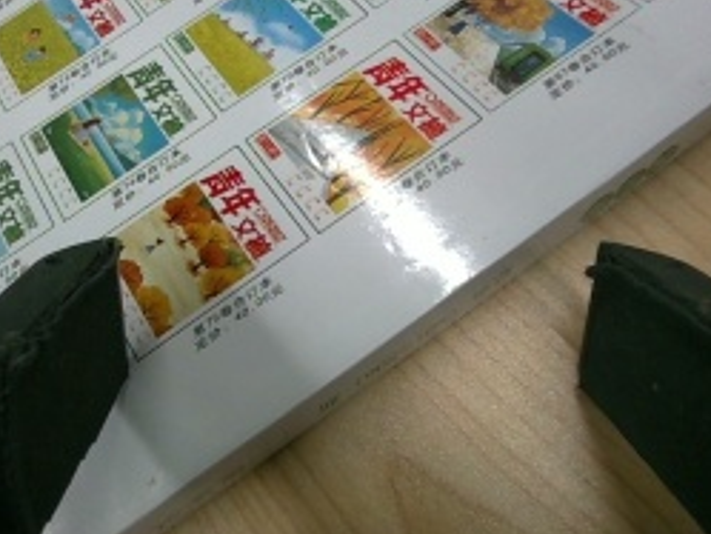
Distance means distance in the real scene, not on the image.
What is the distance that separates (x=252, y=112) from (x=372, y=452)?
65 millimetres

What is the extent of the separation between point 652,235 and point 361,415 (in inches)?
2.40

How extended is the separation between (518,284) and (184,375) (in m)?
0.060

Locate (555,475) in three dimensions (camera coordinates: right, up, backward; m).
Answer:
(0.031, -0.033, -0.102)

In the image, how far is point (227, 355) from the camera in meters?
0.100

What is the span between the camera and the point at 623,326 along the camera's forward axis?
8.1 cm

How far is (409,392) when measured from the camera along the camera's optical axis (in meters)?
0.110

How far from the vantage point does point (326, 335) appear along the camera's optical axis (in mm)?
99

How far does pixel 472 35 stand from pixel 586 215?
1.52 inches

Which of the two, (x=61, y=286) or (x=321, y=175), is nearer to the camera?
(x=61, y=286)

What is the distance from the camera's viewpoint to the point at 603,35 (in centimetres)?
11.1

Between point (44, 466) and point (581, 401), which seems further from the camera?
point (581, 401)

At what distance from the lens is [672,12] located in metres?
0.111

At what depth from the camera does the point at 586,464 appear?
103mm

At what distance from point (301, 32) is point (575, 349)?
78mm

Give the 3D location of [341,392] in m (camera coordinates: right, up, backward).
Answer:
(-0.003, -0.021, -0.104)

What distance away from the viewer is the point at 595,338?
0.288ft

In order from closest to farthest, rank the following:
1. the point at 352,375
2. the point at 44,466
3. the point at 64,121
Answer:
the point at 44,466 → the point at 352,375 → the point at 64,121

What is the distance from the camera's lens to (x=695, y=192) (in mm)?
117

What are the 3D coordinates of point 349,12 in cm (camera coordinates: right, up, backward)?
(-0.1, 5.1, -12.1)

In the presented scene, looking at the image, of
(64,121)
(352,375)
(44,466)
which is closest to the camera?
(44,466)

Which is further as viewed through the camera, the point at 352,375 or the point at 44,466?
the point at 352,375
